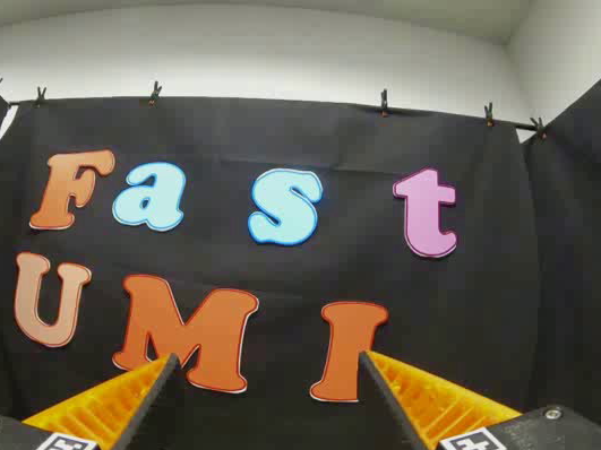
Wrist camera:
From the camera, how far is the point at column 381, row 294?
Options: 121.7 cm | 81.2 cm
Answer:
81.2 cm
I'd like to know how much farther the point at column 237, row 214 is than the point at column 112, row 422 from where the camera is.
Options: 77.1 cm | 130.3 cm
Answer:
77.1 cm
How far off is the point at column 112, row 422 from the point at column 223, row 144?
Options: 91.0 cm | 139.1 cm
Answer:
91.0 cm
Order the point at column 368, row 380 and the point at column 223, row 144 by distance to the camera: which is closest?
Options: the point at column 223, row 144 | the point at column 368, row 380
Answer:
the point at column 368, row 380
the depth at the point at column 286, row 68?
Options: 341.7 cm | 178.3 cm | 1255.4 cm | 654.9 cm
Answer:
178.3 cm
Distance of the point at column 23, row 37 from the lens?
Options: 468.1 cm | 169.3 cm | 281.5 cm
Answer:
169.3 cm
